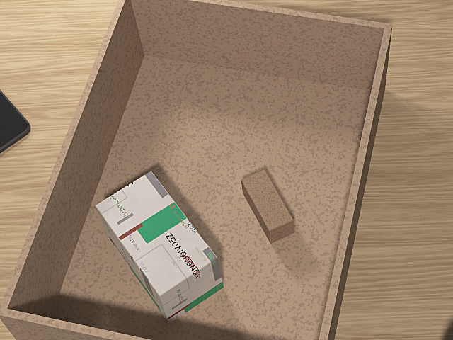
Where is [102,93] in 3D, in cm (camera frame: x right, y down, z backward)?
(-13.5, -8.3, -103.3)

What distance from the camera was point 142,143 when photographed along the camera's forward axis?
109.7cm

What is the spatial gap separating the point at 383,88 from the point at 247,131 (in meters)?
0.161

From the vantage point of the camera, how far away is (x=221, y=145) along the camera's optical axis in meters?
1.087

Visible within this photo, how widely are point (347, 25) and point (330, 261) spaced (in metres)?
0.251

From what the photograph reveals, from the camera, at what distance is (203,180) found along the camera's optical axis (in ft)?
3.497

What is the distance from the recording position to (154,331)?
0.980m

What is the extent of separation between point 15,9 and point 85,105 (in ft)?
0.964

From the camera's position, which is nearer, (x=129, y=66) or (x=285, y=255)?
(x=285, y=255)

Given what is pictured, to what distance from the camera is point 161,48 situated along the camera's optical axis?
3.741 feet

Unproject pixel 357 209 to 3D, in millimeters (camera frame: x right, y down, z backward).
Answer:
(131, 39, -955)

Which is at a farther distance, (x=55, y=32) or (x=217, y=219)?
(x=55, y=32)

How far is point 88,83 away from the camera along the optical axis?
1.001m

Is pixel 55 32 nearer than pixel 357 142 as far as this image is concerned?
No

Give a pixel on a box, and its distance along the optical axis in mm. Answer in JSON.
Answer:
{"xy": [267, 206], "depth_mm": 1007}

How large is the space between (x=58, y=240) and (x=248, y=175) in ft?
0.739

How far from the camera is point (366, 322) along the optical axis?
971mm

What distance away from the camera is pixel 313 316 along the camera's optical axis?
975 millimetres
